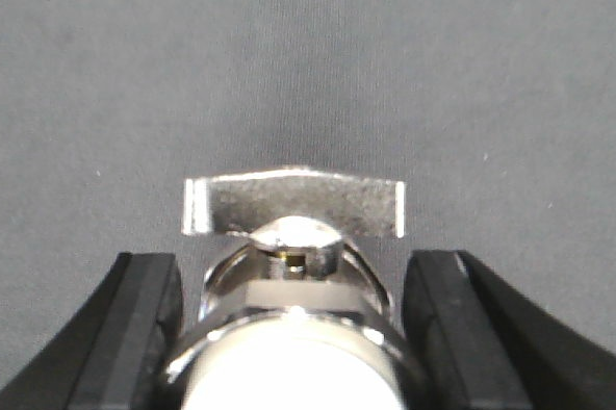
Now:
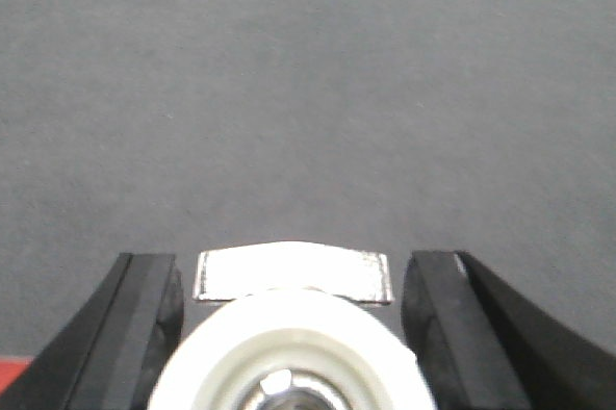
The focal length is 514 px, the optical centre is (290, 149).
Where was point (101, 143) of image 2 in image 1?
[9, 102]
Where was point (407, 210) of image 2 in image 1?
[422, 214]
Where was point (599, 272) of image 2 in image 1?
out of view
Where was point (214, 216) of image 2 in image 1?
[166, 224]
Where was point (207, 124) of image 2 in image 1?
[155, 71]
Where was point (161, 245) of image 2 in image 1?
[95, 268]
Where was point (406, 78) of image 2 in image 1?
out of view
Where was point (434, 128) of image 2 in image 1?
[468, 80]
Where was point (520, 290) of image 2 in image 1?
hidden
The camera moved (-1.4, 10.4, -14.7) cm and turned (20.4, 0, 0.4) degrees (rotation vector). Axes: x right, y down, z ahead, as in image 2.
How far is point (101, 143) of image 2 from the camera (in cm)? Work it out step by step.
Same point in image 1: (9, 102)
Lens distortion: small
Corrected for the turn = (9, 102) rotated by (-20.4, 0, -0.4) degrees = (0, 290)
Parallax in y = 290 - 143 = 147 px
Pixels from centre = 290 - 149 = 141 px
Depth = (focal length * move down - pixels from centre * move ahead) / parallax = (514 * 10.4 - 141 * (-14.7)) / 147 = (5345.6 - (-2072.7)) / 147 = 7418.3 / 147 = 50.5 cm
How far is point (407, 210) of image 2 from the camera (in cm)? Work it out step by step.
Same point in image 1: (422, 214)
Lens distortion: small
Corrected for the turn = (422, 214) rotated by (-20.4, 0, -0.4) degrees = (439, 417)
Parallax in y = 417 - 210 = 207 px
Pixels from centre = 417 - 149 = 268 px
Depth = (focal length * move down - pixels from centre * move ahead) / parallax = (514 * 10.4 - 268 * (-14.7)) / 207 = (5345.6 - (-3939.6)) / 207 = 9285.2 / 207 = 44.9 cm
